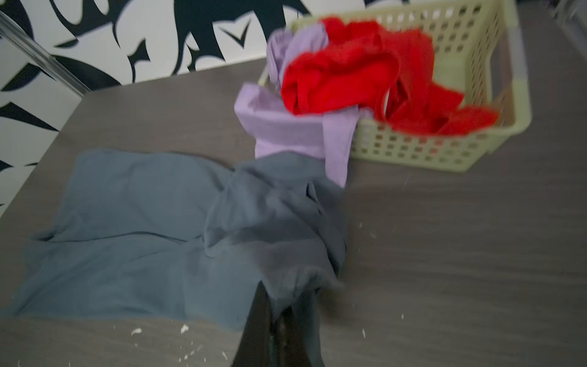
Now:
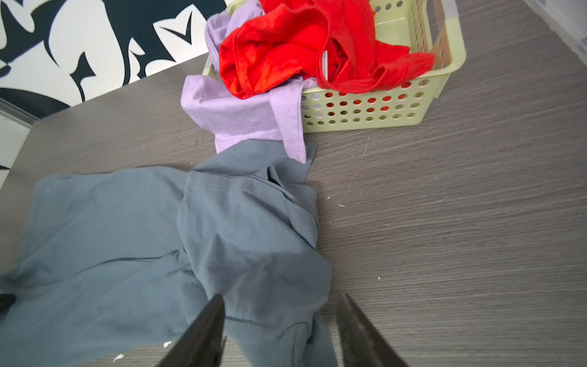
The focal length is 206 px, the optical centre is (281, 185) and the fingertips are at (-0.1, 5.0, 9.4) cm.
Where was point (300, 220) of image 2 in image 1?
[330, 240]
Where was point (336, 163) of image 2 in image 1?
[373, 192]
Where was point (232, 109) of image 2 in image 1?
[283, 123]
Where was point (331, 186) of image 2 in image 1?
[365, 214]
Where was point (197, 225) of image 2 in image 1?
[229, 218]
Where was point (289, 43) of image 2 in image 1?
[352, 75]
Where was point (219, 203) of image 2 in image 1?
[257, 203]
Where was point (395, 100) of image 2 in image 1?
[447, 147]
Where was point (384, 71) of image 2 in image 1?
[447, 121]
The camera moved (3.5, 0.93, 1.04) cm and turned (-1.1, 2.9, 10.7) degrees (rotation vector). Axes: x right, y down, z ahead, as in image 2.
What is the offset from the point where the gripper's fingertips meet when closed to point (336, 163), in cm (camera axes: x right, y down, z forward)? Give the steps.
In image 1: (373, 192)
Lens distortion: small
With the camera's turn undone = (373, 192) rotated by (1.1, -2.9, -10.7) degrees = (360, 172)
Shift in x = 360 − 336 = 24 px
Pixels from centre = 360 − 281 = 79 px
Depth = (focal length × move right − pixels from centre × move ahead) / shift = (206 × 3.5 − 79 × 1.04) / 24 = (721 − 82.16) / 24 = 638.84 / 24 = 26.6 cm
Right of the camera = (x − centre x) × depth / focal length = (336 − 281) × 26.6 / 206 = 7.1 cm
Down from the camera = (y − centre y) × depth / focal length = (163 − 185) × 26.6 / 206 = -2.8 cm
Offset = (right, down, depth) − fingertips = (7.1, -2.8, 26.6) − (-0.1, 5.0, 9.4) = (7.2, -7.8, 17.2) cm
If I closed now, would that point be between the fingertips? no
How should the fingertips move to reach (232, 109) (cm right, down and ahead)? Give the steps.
In image 1: (283, 123)
Lens distortion: small
With the camera's turn undone = (283, 123) rotated by (1.1, -2.9, -10.7) degrees = (261, 120)
Shift in x = 261 − 232 = 29 px
Pixels from centre = 261 − 281 = -20 px
Depth = (focal length × move right − pixels from centre × move ahead) / shift = (206 × 3.5 − (-20) × 1.04) / 29 = (721 − (-20.8)) / 29 = 741.8 / 29 = 25.6 cm
Right of the camera ≈ -6.1 cm
Down from the camera ≈ -8.8 cm
Offset = (right, down, depth) − fingertips = (-6.1, -8.8, 25.6) − (-0.1, 5.0, 9.4) = (-6.0, -13.8, 16.2) cm
If I closed now, would that point be between the fingertips? no
